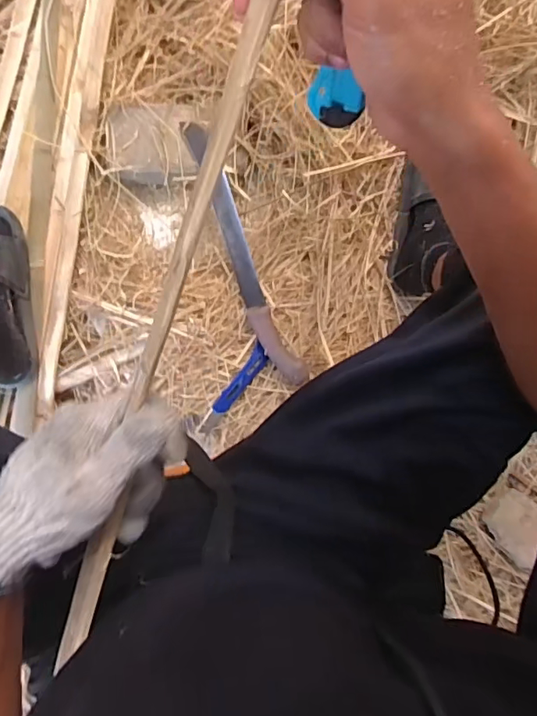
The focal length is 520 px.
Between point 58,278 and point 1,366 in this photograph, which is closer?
point 1,366

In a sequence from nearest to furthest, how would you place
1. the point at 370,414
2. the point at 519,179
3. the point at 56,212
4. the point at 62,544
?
the point at 519,179, the point at 62,544, the point at 370,414, the point at 56,212

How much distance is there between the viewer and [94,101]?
2.494ft

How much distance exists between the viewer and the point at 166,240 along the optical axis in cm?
81.3

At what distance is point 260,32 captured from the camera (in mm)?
224

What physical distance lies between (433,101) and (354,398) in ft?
0.846

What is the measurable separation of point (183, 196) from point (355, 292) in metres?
0.304

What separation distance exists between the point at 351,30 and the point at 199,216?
0.104 meters

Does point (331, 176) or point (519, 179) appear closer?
point (519, 179)

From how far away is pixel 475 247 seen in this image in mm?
287

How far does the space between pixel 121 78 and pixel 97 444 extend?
25.75 inches

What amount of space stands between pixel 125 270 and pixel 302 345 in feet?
0.959

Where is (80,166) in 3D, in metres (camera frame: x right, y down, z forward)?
(-0.277, -0.282, 0.765)

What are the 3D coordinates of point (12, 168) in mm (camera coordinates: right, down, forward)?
(-387, -286, 784)

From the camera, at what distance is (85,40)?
30.00 inches

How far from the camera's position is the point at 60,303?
0.768 meters

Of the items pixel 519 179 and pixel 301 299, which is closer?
pixel 519 179

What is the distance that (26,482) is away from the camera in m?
0.298

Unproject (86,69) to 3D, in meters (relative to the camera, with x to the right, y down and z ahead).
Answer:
(-0.267, -0.424, 0.761)

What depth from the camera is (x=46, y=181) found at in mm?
760

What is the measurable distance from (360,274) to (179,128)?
347 mm

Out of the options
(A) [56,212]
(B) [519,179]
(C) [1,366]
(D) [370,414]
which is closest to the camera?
(B) [519,179]

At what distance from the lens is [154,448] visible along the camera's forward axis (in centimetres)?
29.6
